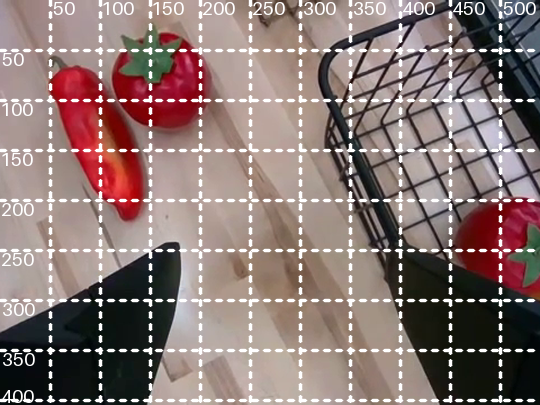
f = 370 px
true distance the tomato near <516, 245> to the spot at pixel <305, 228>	143 millimetres
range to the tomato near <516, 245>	243 millimetres
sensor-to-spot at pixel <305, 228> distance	295 millimetres
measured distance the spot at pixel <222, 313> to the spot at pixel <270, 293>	40 millimetres
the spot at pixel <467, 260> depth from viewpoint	270 millimetres
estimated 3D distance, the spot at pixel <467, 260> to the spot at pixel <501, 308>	225 millimetres
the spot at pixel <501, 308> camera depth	70 millimetres
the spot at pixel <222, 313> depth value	280 millimetres
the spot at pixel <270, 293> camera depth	285 millimetres
